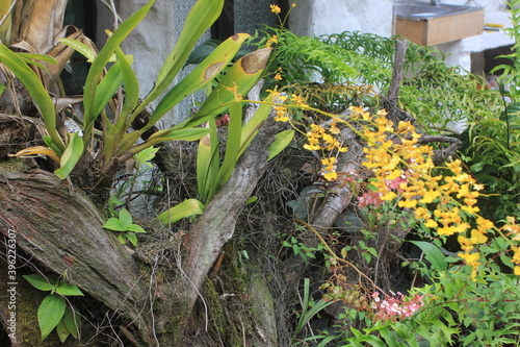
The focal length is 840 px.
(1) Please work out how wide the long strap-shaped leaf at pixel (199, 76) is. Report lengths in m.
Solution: 0.05 m
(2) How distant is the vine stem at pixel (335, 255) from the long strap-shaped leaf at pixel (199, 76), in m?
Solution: 0.67 m
